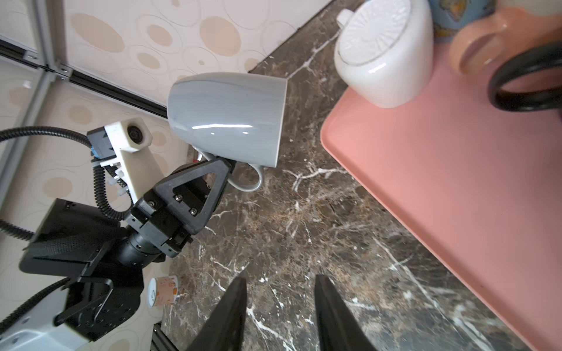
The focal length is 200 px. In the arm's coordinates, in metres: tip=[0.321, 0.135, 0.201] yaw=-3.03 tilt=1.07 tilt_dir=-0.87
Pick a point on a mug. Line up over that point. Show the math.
Mug: at (225, 107)
Going straight down, the gripper lands at: (399, 263)
Gap right in the image ≈ -0.054 m
Gap up in the image ≈ 0.121 m
Image right, in the arm's axes = (cos(yaw), sin(yaw)) = (cos(-3.03), sin(-3.03)) = (-0.994, -0.111)
Image up, in the arm's axes = (-sin(yaw), cos(yaw)) = (0.111, -0.994)
Move = gap right × image right + gap up × image up = -0.054 × (-0.994, -0.111) + 0.121 × (0.111, -0.994) = (0.067, -0.114) m
Goal = tip + move = (0.321, 0.135) + (0.067, -0.114) = (0.388, 0.021) m
Length of the move = √(0.067² + (-0.114)²) = 0.132 m
Already lined up (within 0.02 m)? 0.132 ≥ 0.02, so no
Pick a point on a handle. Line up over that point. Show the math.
Handle: at (492, 25)
Going straight down, the gripper lands at: (399, 263)
Gap right in the image ≈ 0.120 m
Gap up in the image ≈ 0.177 m
Image right, in the arm's axes = (cos(yaw), sin(yaw)) = (cos(-3.03), sin(-3.03)) = (-0.994, -0.111)
Image up, in the arm's axes = (-sin(yaw), cos(yaw)) = (0.111, -0.994)
Move = gap right × image right + gap up × image up = 0.120 × (-0.994, -0.111) + 0.177 × (0.111, -0.994) = (-0.100, -0.189) m
Goal = tip + move = (0.321, 0.135) + (-0.100, -0.189) = (0.221, -0.054) m
Length of the move = √((-0.100)² + (-0.189)²) = 0.214 m
Already lined up (within 0.02 m)? 0.214 ≥ 0.02, so no
